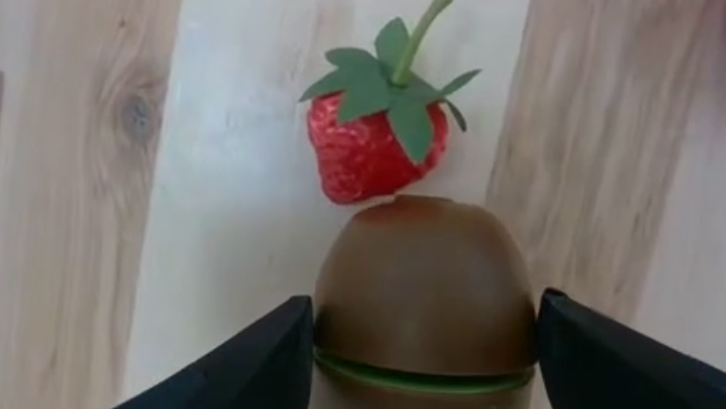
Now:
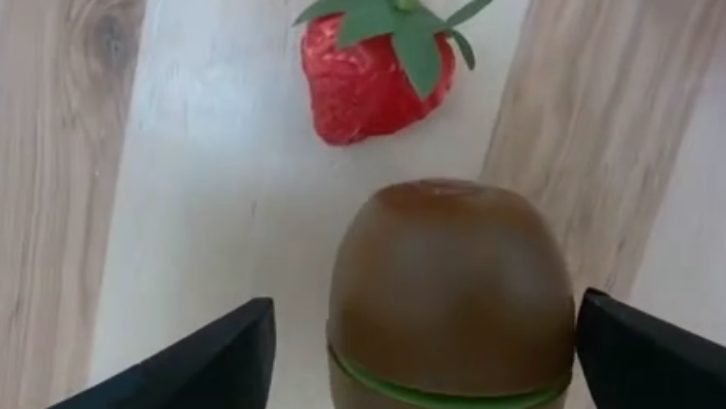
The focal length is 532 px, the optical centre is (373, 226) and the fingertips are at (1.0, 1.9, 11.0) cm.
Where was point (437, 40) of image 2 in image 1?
[429, 110]
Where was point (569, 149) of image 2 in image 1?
[563, 196]
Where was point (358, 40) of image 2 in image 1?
[357, 116]
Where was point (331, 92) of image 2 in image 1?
[335, 160]
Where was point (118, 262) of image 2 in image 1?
[145, 317]
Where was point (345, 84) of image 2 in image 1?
[347, 153]
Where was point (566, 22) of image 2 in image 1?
[552, 83]
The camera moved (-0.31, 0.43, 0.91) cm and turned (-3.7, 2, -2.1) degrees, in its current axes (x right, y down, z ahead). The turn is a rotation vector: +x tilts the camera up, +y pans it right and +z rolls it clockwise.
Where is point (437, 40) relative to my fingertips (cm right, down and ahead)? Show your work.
Same point in image 1: (429, 110)
Lens distortion: small
With the camera's turn undone = (429, 110) rotated by (3.7, -2, 2.1) degrees = (416, 76)
Shift in y = 76 - 40 = 36 px
Pixels from centre = 76 - 226 = -150 px
Depth = (focal length * move down - pixels from centre * move ahead) / shift = (532 * 0.43 - (-150) * 0.91) / 36 = (228.76 - (-136.5)) / 36 = 365.26 / 36 = 10.1 cm
Right of the camera = (x - centre x) * depth / focal length = (437 - 373) * 10.1 / 532 = 1.2 cm
Down from the camera = (y - centre y) * depth / focal length = (40 - 226) * 10.1 / 532 = -3.5 cm
Offset = (right, down, depth) - fingertips = (1.2, -3.5, 10.1) - (1.0, 1.9, 11.0) = (0.2, -5.4, -0.9) cm
Would closing now pinch that exact spot? no
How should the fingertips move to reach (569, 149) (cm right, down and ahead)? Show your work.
Same point in image 1: (563, 196)
Lens distortion: small
With the camera's turn undone = (563, 196) rotated by (3.7, -2, 2.1) degrees = (545, 169)
Shift in x = 545 - 569 = -24 px
Pixels from centre = 545 - 373 = 172 px
Depth = (focal length * move right - pixels from centre * move ahead) / shift = (532 * (-0.31) - 172 * 0.91) / (-24) = (-164.92 - 156.52) / (-24) = -321.44 / (-24) = 13.4 cm
Right of the camera = (x - centre x) * depth / focal length = (569 - 373) * 13.4 / 532 = 4.9 cm
Down from the camera = (y - centre y) * depth / focal length = (149 - 226) * 13.4 / 532 = -1.9 cm
Offset = (right, down, depth) - fingertips = (4.9, -1.9, 13.4) - (1.0, 1.9, 11.0) = (3.9, -3.8, 2.4) cm
Would closing now pinch that exact spot? no
